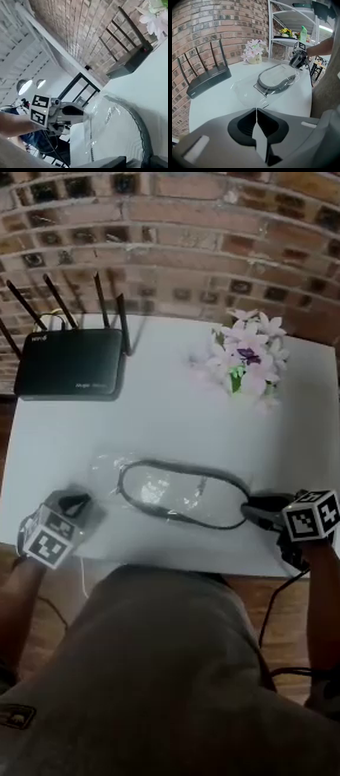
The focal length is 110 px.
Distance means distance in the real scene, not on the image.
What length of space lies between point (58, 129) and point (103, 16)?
68.5 centimetres

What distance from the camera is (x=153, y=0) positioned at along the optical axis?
16.6 centimetres

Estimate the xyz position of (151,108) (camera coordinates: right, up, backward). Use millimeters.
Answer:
(116, -43, -172)

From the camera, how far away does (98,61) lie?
1.452 meters

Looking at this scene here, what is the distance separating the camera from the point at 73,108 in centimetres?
44.1

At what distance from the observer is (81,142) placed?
1.146ft

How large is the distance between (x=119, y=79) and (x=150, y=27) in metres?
0.321

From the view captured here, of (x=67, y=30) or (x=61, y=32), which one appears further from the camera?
(x=61, y=32)

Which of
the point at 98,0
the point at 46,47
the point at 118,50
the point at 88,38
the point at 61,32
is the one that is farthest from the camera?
the point at 46,47

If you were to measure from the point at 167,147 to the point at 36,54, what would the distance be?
17.737 feet

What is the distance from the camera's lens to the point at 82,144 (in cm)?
32.3

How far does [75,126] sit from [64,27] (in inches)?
50.20

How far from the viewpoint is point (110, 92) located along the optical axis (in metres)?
0.462

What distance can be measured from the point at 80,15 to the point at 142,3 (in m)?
0.618

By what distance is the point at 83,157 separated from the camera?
9.53 inches

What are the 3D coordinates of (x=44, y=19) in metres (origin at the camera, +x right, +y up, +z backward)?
(-0.705, 1.017, -1.906)

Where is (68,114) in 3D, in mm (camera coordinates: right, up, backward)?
(-57, -105, -414)

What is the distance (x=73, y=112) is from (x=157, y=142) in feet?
1.168

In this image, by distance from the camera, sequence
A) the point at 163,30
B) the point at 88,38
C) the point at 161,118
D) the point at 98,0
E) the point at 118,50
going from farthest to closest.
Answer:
the point at 88,38 → the point at 118,50 → the point at 98,0 → the point at 163,30 → the point at 161,118

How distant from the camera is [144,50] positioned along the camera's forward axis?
0.412 m

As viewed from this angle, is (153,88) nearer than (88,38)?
Yes

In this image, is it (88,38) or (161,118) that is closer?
(161,118)

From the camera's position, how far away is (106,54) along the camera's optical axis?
44.23 inches
